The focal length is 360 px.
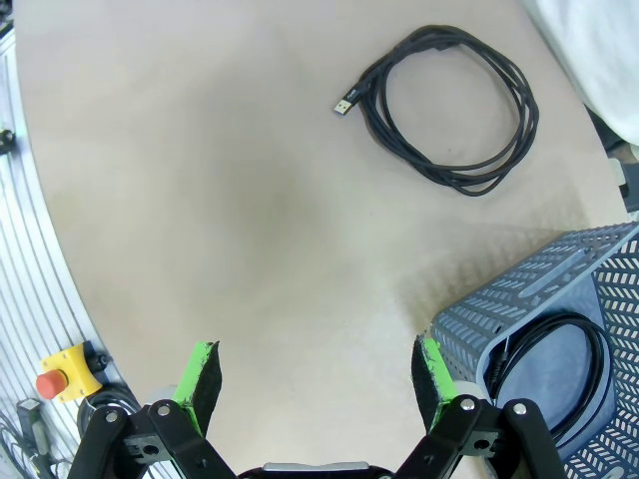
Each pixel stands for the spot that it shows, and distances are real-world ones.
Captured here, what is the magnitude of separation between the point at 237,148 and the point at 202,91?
0.070 meters

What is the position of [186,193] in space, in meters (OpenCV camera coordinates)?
(-0.122, -0.050, 0.314)

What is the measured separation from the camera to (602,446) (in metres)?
0.305

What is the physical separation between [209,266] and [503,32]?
0.398 m

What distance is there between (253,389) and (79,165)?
0.948 ft

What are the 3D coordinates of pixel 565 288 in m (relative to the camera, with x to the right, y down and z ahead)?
(0.167, 0.028, 0.204)

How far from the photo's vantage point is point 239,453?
0.323 meters

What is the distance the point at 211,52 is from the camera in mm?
310

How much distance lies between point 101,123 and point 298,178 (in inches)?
8.52

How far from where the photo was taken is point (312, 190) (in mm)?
316

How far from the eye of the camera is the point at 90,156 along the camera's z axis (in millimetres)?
311

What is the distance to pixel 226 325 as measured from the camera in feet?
1.045

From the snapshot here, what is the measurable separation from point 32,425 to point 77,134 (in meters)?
0.507

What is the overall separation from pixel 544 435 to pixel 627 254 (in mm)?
301

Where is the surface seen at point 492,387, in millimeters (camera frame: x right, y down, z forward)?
(170, 138, 308)

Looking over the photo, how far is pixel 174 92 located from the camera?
12.23 inches

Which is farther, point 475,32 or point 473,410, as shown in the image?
point 475,32

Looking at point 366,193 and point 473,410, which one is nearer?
point 473,410

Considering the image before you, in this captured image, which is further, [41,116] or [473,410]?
[41,116]

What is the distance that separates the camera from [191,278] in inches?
12.46

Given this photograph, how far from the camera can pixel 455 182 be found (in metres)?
0.311
